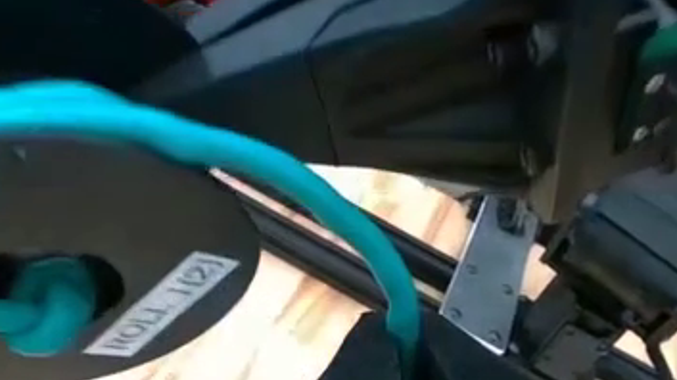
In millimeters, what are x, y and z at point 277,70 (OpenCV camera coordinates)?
(-10, -19, 101)

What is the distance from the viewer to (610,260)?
1.137 ft

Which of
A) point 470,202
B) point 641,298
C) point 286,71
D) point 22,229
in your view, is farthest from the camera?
point 470,202

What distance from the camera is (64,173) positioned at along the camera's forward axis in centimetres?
7.6

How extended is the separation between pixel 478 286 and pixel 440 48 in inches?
14.37

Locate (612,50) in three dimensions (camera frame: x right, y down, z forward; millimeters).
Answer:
(40, -20, 92)

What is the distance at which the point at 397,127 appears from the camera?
0.372 ft

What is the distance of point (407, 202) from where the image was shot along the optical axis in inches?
21.43

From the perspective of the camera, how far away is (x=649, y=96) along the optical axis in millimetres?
100

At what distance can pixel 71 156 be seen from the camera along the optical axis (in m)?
0.07

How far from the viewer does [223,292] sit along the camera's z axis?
101 millimetres

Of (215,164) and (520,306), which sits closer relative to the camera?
(215,164)

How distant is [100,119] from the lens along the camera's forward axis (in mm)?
78

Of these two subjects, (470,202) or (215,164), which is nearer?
(215,164)

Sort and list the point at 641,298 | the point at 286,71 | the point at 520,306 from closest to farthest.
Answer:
the point at 286,71, the point at 641,298, the point at 520,306

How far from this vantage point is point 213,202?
8.7 centimetres

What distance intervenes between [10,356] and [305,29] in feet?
0.23

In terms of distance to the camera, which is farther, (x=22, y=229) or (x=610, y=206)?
(x=610, y=206)

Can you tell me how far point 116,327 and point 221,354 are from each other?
10.62 inches

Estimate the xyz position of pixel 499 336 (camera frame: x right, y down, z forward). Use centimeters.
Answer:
(10.8, 9.9, 41.1)

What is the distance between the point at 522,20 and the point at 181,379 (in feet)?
0.96

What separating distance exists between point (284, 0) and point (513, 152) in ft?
0.16

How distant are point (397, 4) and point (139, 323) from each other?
0.214ft
